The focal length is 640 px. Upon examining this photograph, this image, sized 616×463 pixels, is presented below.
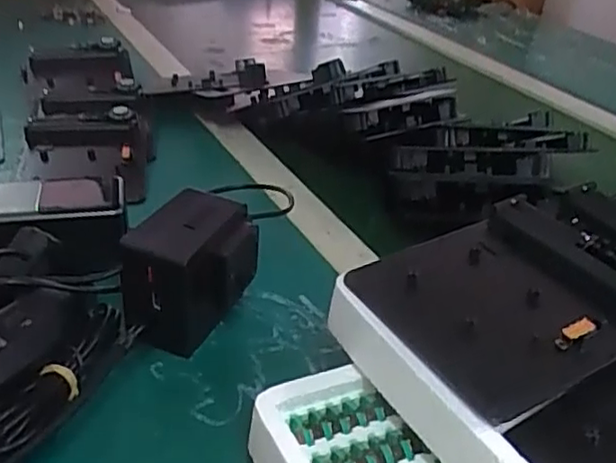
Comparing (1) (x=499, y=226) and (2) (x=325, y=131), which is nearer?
(1) (x=499, y=226)

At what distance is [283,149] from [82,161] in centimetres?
21.2

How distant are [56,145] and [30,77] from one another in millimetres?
169

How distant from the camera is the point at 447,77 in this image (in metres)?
0.749

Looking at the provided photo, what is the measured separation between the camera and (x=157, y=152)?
64.4cm

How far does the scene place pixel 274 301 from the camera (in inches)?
17.15

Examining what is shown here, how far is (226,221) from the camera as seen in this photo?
0.377m

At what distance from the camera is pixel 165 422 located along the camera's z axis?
341 millimetres

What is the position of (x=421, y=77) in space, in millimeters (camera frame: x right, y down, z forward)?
(123, -167, 706)

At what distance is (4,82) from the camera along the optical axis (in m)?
0.992

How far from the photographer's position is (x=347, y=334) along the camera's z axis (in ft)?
1.064

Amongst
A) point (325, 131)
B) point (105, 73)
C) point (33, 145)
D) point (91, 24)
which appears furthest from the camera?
point (91, 24)

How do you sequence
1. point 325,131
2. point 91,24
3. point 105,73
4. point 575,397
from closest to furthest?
point 575,397
point 325,131
point 105,73
point 91,24

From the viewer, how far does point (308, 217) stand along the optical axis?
54.2 centimetres

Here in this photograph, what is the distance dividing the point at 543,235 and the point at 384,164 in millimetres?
228

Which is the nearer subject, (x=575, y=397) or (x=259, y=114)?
(x=575, y=397)

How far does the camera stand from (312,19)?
104.3cm

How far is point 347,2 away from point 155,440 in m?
1.169

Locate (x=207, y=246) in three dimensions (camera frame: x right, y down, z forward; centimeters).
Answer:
(-5.7, 0.8, 35.8)

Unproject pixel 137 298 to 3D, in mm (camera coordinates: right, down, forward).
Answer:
(-97, 38, 361)

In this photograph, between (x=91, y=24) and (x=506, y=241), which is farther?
(x=91, y=24)

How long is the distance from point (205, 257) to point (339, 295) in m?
0.081

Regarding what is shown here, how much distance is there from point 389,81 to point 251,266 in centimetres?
40.2
